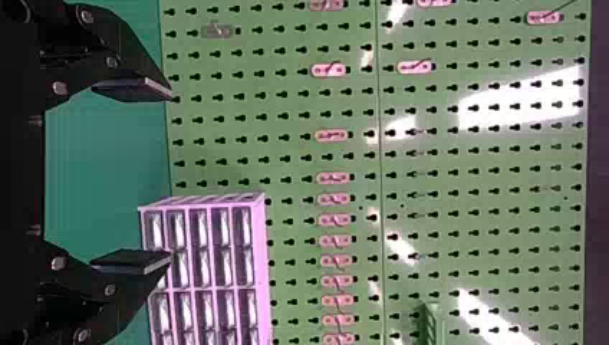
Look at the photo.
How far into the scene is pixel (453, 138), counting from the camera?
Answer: 73.1 cm
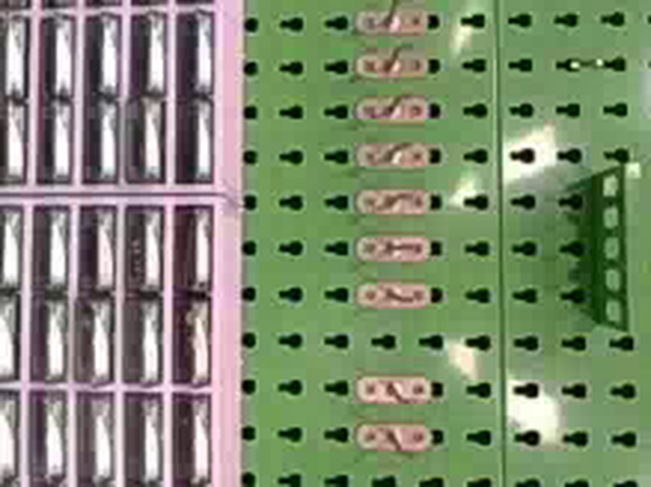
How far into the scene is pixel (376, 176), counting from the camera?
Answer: 70.3 cm
